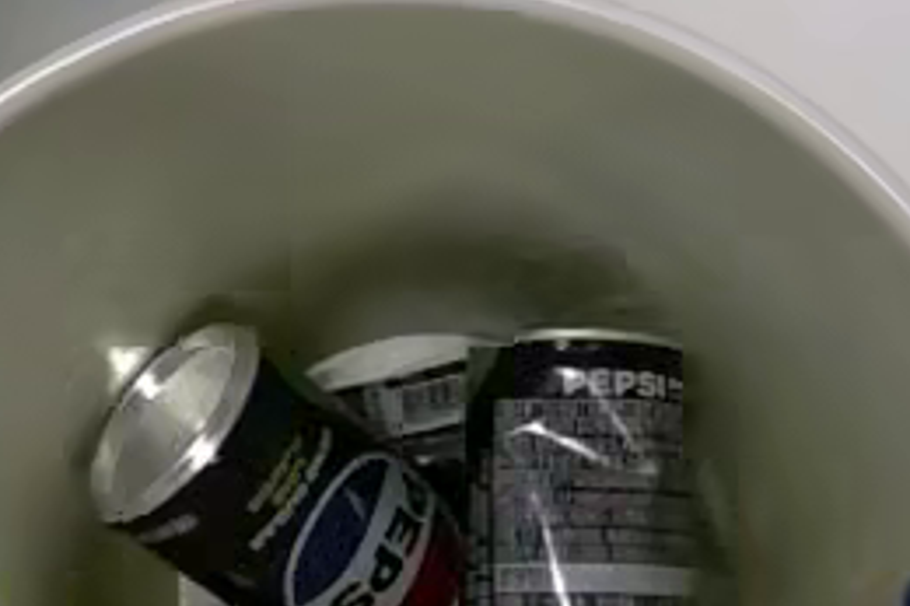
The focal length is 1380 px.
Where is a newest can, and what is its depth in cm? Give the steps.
Pixel: (586, 569)
Edge pixels: (467, 581), (701, 581)
Size in pixels = 701 - 467 = 234 px
True size ≈ 5.0 cm
Depth = focal length × true size / size in pixels = 1380 × 5.0 / 234 = 29.5 cm
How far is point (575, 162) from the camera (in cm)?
26.2
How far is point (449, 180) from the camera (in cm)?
29.3
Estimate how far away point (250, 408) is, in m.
0.312
